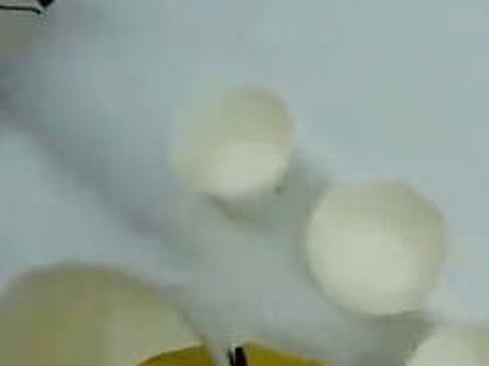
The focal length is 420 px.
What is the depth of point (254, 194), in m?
0.23
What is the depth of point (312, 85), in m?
0.34
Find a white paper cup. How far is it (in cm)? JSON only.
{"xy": [232, 147], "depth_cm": 24.0}
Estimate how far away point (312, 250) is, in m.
0.20
